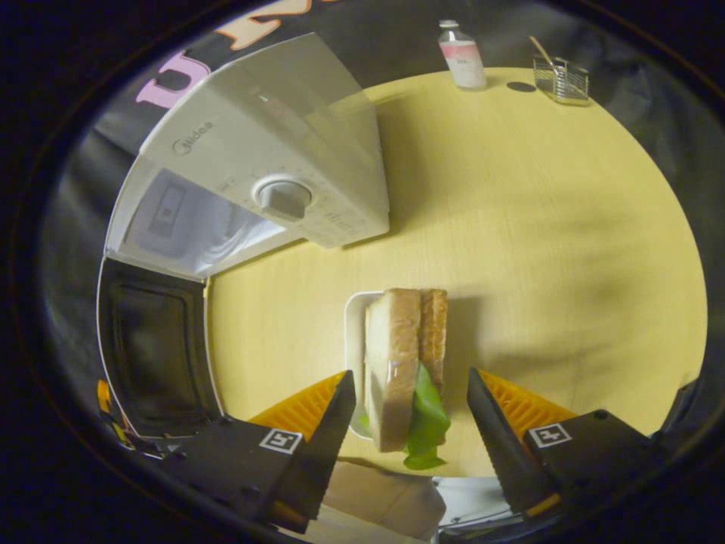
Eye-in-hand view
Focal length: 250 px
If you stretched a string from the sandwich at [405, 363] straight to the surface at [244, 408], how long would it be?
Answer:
Somewhere around 0.407 metres.
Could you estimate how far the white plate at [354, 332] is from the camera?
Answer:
Depth: 0.227 metres.
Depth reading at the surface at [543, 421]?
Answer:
The camera is 0.061 metres from the surface at [543, 421].
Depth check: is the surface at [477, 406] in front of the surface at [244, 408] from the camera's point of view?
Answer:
yep
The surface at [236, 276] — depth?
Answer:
Maybe 0.406 metres.
